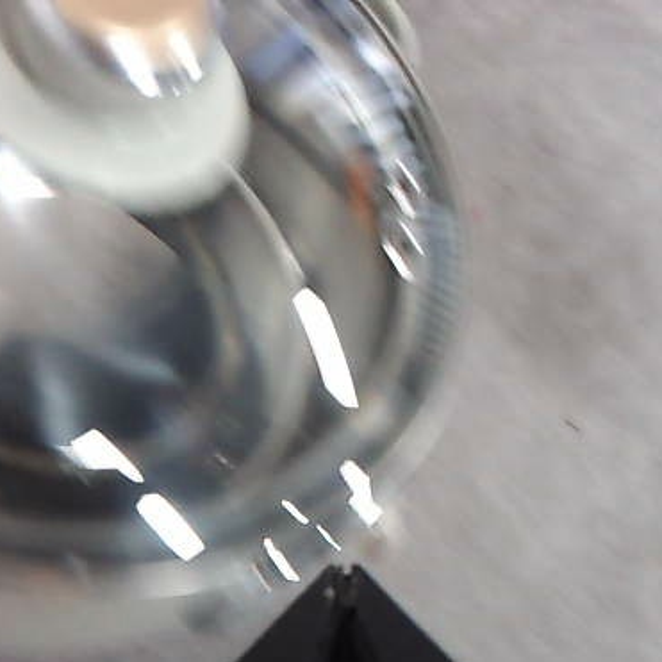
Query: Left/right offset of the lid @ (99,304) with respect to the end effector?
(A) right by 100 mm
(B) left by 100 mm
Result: (B)
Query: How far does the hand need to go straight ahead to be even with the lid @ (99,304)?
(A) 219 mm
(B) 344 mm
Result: (A)
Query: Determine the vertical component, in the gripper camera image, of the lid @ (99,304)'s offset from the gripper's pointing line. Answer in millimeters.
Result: up by 4 mm
